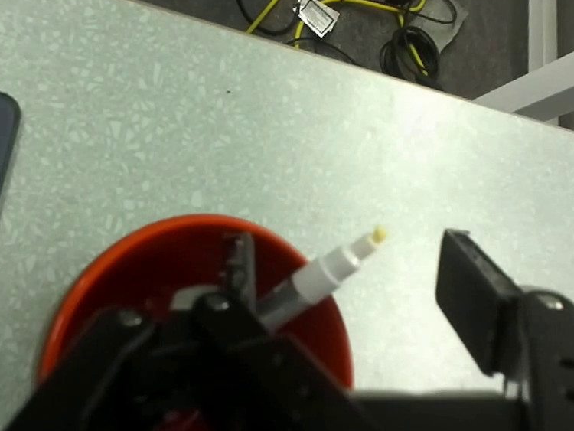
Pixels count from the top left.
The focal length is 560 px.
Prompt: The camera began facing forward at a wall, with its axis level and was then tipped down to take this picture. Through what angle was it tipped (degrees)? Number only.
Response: 57

